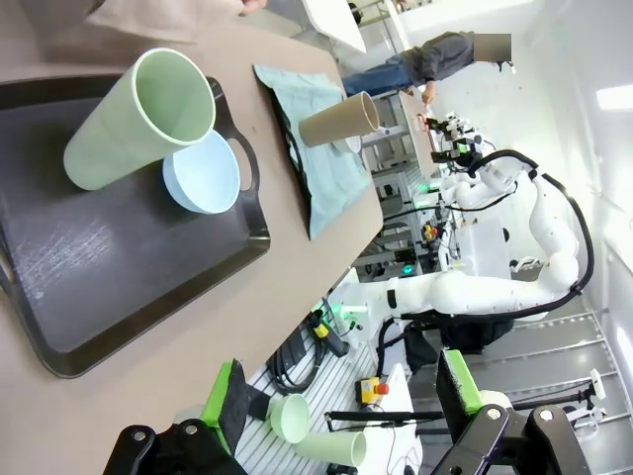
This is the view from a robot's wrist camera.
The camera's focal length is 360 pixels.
<question>which one closer to camera, the spot at (222, 243) or the spot at (40, 217)?
(a) the spot at (40, 217) (b) the spot at (222, 243)</question>
<answer>a</answer>
<question>In three-dimensional space, how far apart are the spot at (76, 386) and the spot at (476, 92)?
(a) 233 cm (b) 925 cm (c) 464 cm</question>
<answer>c</answer>
<question>How far is the spot at (476, 92) from me, looking through this camera?
(a) 178 cm (b) 386 cm</question>
<answer>b</answer>
<question>I need to know which is nearer the camera, the spot at (258, 153) or the spot at (81, 421).
(a) the spot at (258, 153) (b) the spot at (81, 421)</question>
<answer>b</answer>
<question>What is the distance between the camera and the spot at (76, 386)?
(a) 13 cm (b) 61 cm (c) 28 cm</question>
<answer>c</answer>
<question>Distance from the spot at (81, 421) to the spot at (258, 153)?
(a) 85 cm (b) 50 cm</question>
<answer>b</answer>
<question>Let me check the distance from the spot at (574, 342) to the spot at (222, 243).
(a) 416 cm (b) 1391 cm (c) 622 cm (d) 931 cm</question>
<answer>a</answer>
<question>Is the spot at (574, 342) less than 600 cm away from where the picture was taken?
(a) Yes (b) No</question>
<answer>a</answer>
